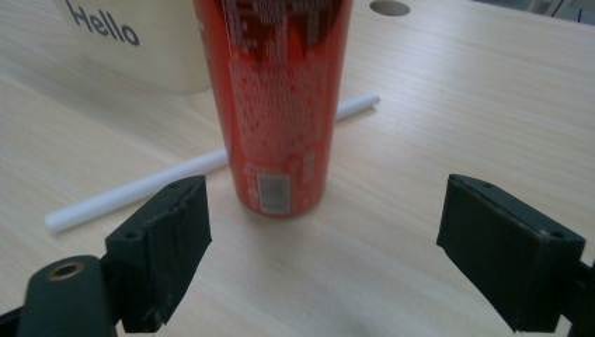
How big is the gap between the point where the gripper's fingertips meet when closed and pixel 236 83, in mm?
52

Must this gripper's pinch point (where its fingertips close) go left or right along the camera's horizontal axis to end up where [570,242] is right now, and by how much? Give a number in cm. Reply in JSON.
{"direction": "right", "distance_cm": 4.6}

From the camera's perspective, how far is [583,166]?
0.703ft

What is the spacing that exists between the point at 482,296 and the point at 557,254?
0.11 meters

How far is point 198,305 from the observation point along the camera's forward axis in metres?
0.15

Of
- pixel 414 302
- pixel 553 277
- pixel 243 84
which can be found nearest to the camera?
pixel 553 277

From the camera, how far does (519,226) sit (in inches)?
2.65

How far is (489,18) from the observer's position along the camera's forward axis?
36.1 cm

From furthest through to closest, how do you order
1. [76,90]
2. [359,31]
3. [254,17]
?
[359,31] → [76,90] → [254,17]

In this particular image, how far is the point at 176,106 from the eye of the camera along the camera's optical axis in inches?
9.47

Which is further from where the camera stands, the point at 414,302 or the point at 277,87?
the point at 414,302

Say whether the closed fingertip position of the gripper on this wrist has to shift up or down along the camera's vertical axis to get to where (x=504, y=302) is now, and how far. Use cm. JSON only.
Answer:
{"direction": "down", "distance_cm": 2.5}

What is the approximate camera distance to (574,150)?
22.4 centimetres

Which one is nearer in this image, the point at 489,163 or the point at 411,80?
the point at 489,163

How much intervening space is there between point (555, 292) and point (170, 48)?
0.785 feet

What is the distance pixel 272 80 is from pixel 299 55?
1.4cm

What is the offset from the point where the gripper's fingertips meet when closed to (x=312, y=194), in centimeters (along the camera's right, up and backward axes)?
(0.0, -0.8, -5.9)

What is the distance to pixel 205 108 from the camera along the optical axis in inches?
9.42

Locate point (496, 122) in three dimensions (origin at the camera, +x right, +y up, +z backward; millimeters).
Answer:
(158, 36, -240)

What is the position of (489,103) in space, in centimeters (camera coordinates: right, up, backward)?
(16.2, 5.5, -25.6)

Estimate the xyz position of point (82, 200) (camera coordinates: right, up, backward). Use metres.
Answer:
(-0.129, -0.019, -0.182)

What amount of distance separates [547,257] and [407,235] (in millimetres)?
116

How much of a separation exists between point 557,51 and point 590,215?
0.22 meters

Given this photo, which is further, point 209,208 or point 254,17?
point 209,208

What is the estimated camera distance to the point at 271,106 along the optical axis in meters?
0.12

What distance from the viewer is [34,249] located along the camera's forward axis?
0.534 feet

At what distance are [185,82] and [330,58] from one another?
0.16 metres
